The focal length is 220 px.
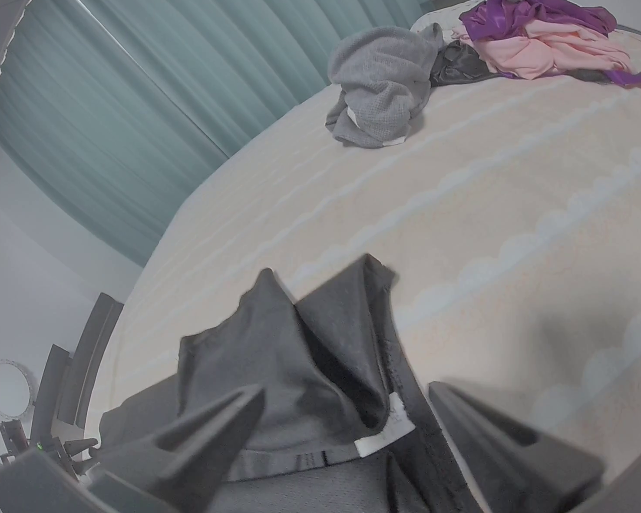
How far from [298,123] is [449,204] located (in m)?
0.630

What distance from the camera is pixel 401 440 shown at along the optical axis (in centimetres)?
8.0

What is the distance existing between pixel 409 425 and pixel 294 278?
0.143 m

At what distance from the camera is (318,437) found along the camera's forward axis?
100mm

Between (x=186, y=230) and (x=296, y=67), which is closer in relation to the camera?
(x=186, y=230)

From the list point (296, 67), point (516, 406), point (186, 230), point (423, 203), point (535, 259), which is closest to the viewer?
point (516, 406)

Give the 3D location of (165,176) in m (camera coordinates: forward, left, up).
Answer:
(1.459, 1.154, 0.604)

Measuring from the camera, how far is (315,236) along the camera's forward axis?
0.705 feet

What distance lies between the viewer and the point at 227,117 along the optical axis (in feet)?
4.081

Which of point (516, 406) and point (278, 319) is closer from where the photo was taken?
point (516, 406)

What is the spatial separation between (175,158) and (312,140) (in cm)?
147.0

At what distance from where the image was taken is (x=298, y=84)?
3.791ft

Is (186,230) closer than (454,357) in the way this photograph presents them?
No

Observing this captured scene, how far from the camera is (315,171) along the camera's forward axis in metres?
0.308

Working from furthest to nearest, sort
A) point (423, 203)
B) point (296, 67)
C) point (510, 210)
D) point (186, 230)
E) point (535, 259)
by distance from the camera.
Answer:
point (296, 67) → point (186, 230) → point (423, 203) → point (510, 210) → point (535, 259)

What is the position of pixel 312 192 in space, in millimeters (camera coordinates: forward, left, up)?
(275, 11, 79)

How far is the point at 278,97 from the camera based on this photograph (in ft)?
3.928

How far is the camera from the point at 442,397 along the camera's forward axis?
0.233ft

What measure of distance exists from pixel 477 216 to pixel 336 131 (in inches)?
9.12

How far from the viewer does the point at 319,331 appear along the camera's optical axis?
139mm

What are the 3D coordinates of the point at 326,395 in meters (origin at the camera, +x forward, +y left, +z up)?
(0.111, -0.002, -0.077)

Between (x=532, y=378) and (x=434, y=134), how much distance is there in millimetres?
235

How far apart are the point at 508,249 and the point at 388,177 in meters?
0.131
